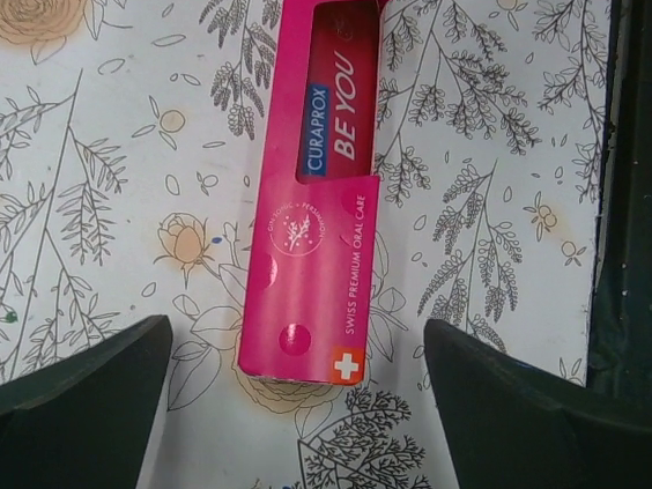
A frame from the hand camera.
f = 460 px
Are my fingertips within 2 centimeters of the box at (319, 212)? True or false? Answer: False
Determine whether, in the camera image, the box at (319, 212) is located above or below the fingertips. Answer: Above
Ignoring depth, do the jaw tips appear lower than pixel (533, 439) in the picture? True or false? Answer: False
